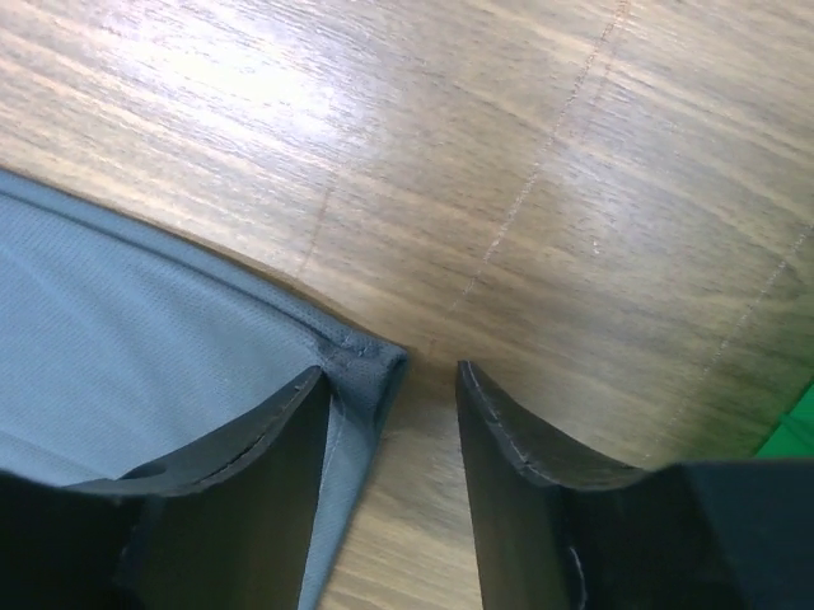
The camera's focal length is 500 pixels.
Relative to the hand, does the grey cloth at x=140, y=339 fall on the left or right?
Left.
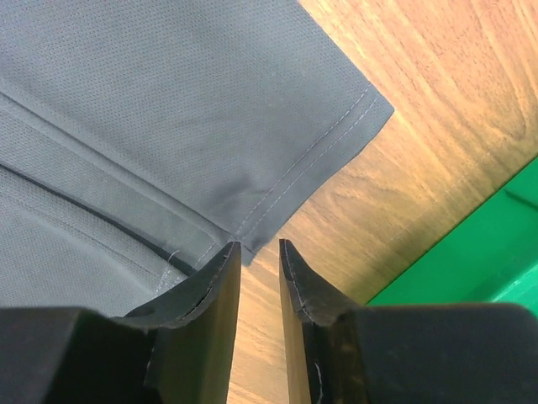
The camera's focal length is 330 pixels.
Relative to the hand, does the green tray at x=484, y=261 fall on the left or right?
Right.
